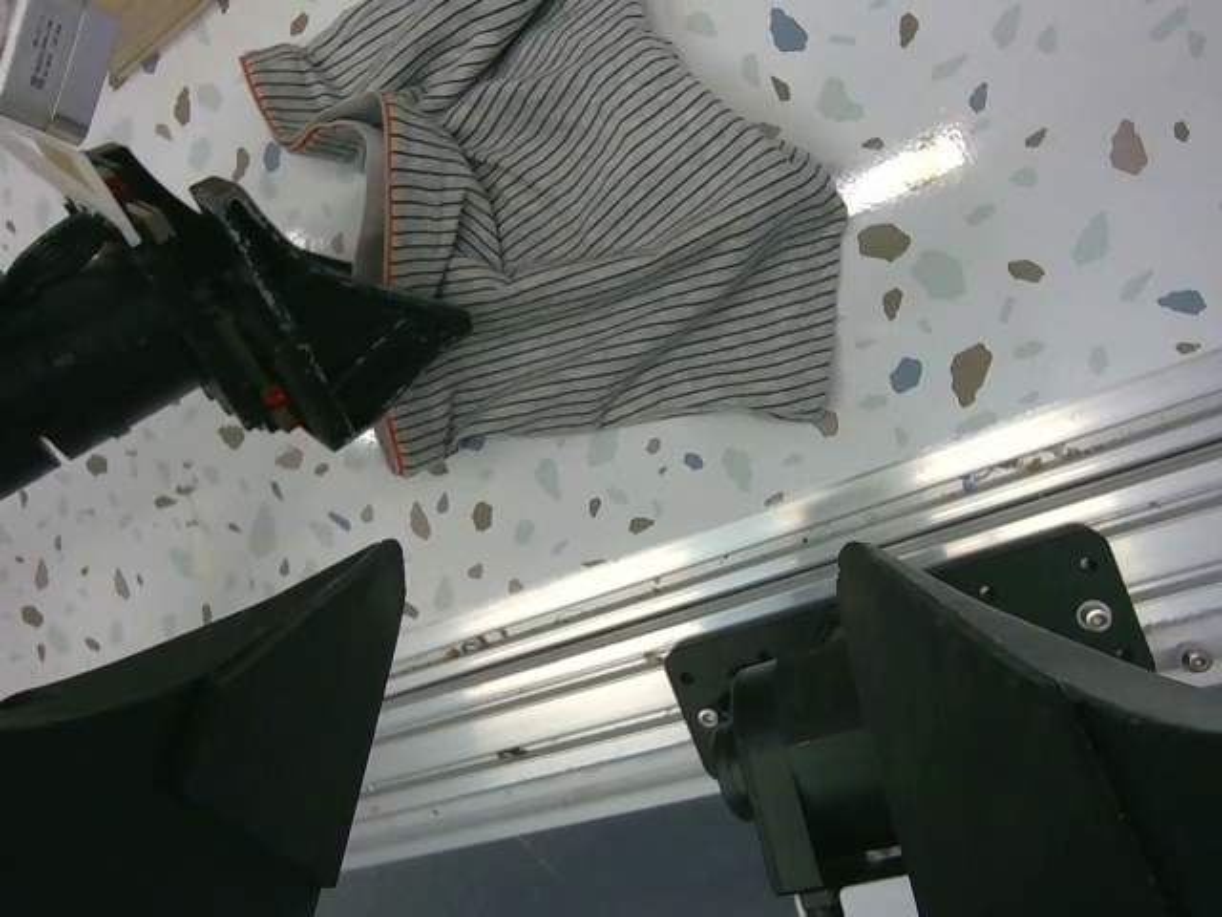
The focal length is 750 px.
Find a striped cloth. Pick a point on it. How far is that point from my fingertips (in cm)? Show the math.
Where the fingertips would meet: at (618, 560), depth ≈ 14.9 cm
Striped cloth: at (638, 249), depth ≈ 33.3 cm
Forward = object depth − fingertip depth = 33.3 − 14.9 = 18.4 cm
Right of the fingertips ≈ 0.7 cm
Down from the fingertips ≈ -11.6 cm
Distance = √(forward² + right² + down²) = √(18.4² + 0.7² + (-11.6)²) = 21.8 cm
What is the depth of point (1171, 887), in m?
0.062
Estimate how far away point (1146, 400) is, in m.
0.301
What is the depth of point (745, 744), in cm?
22.6
